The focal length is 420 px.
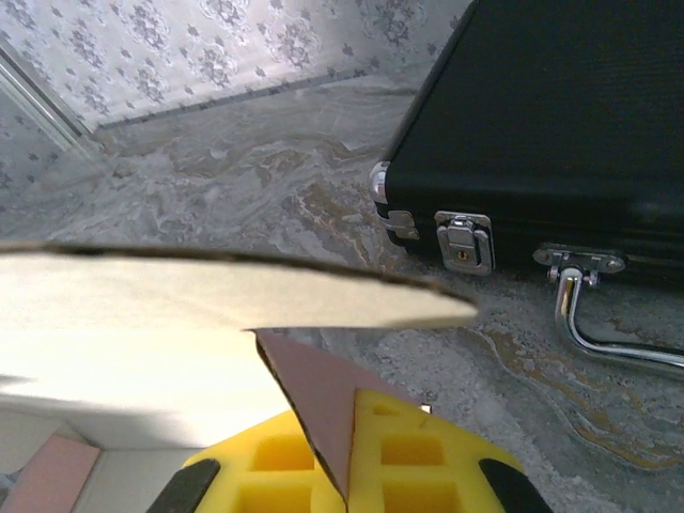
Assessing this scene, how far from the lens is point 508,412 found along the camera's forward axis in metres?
0.180

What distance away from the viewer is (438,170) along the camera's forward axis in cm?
19.9

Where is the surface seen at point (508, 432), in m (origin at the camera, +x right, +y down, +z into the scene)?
(0.070, 0.074, 0.175)

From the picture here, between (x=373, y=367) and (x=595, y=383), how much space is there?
0.329ft

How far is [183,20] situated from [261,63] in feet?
0.322

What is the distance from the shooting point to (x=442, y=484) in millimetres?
59

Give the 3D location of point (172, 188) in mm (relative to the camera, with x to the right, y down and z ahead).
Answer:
(-173, -69, 422)

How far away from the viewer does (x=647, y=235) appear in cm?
16.0

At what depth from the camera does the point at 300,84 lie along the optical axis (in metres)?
0.488

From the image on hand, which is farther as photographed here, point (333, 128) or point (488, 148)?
point (333, 128)

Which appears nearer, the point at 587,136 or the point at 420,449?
the point at 420,449

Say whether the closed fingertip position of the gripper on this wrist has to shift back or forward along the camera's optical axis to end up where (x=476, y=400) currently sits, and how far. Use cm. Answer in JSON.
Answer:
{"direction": "forward", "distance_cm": 9.5}

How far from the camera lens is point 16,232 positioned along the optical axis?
49.0 centimetres

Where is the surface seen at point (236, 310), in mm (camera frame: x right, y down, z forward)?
(-19, 9, 72)

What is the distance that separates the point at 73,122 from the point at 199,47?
300 millimetres

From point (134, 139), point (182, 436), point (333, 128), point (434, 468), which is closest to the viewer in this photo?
point (434, 468)

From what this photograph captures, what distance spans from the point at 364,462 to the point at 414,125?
0.647ft

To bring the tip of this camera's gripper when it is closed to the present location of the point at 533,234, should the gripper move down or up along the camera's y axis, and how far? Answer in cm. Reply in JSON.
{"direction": "up", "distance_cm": 4.5}

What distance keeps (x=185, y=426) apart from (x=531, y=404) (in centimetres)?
15.3

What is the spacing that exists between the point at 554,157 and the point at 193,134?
1.388 ft

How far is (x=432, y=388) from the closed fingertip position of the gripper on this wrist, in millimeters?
117

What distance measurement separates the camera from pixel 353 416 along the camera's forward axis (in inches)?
3.07

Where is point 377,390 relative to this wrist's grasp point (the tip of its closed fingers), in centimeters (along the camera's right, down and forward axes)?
(0.6, -0.7, -0.3)

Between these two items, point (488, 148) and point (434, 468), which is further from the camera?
point (488, 148)

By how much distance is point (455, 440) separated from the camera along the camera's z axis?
6.9cm

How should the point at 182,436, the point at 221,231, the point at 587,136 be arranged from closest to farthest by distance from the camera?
the point at 587,136, the point at 182,436, the point at 221,231

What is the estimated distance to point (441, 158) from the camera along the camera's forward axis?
203mm
